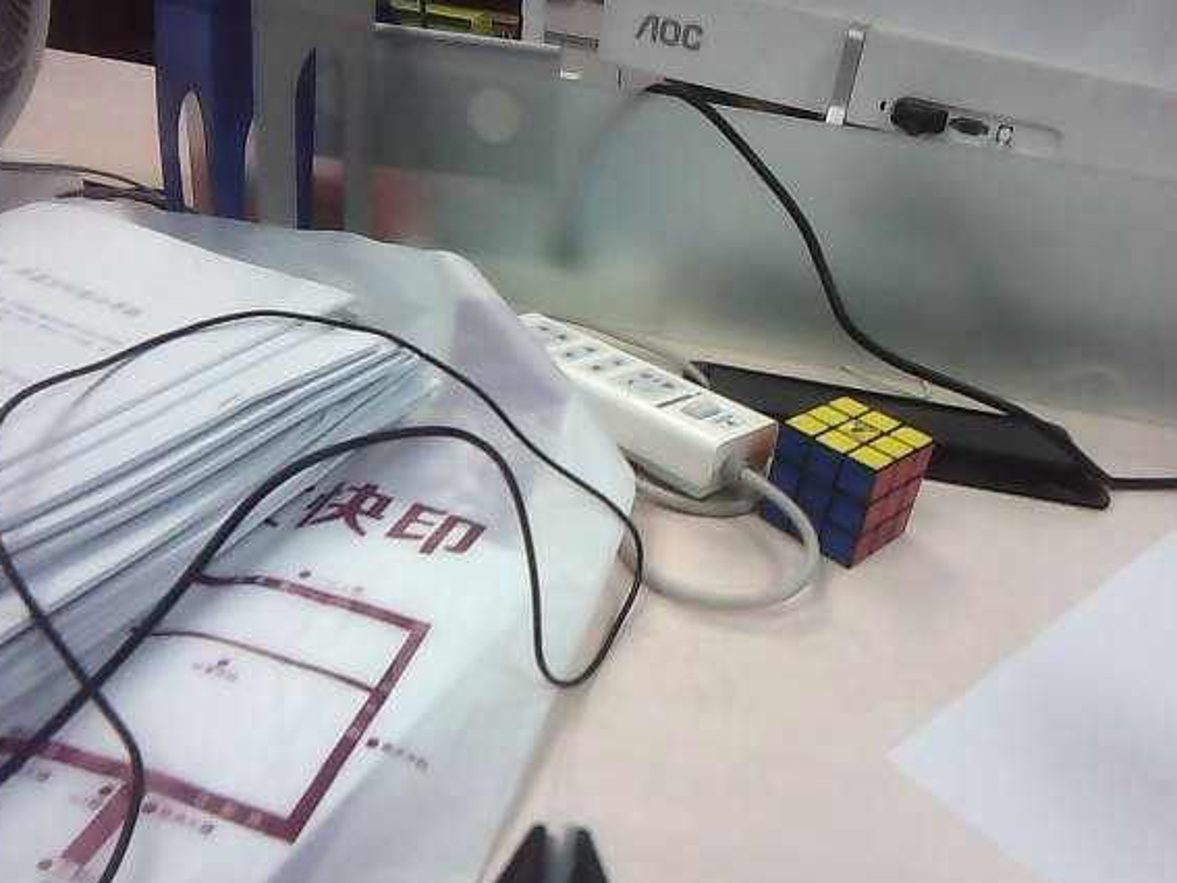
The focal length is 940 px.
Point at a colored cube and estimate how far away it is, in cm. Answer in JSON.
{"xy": [847, 462], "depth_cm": 44.7}
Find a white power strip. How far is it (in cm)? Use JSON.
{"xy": [686, 433], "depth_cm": 47.5}
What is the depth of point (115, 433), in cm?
33.3
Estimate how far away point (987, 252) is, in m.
0.640
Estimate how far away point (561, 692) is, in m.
0.363
